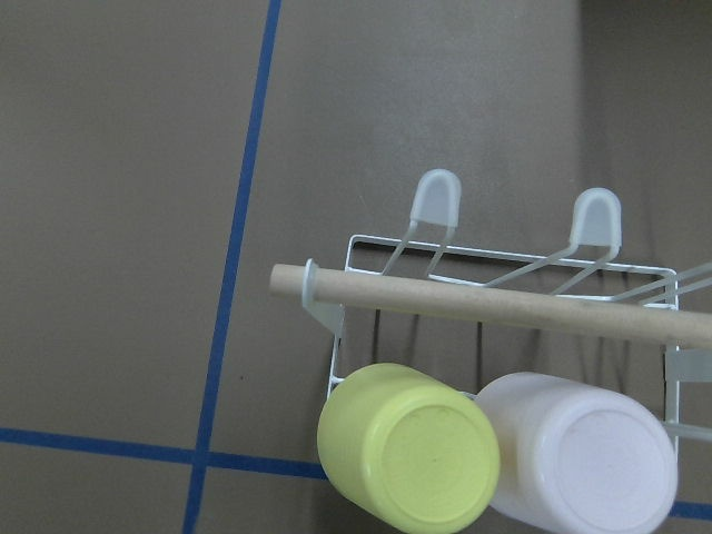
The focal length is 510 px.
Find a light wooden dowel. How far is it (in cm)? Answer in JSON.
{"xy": [406, 295], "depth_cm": 19.9}
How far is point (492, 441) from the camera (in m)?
0.21
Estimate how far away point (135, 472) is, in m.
0.36
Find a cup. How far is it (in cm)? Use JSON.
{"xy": [408, 450], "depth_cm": 20.0}
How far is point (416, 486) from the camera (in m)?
0.20
